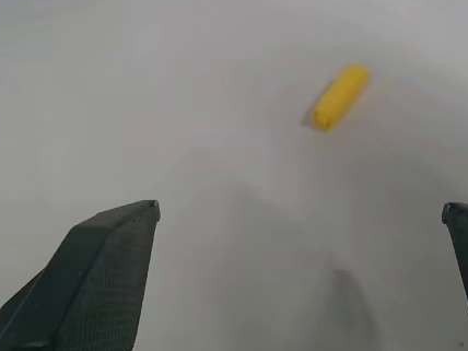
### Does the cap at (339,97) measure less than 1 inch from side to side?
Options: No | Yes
Yes

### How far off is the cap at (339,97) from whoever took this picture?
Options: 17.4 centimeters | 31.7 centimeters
17.4 centimeters

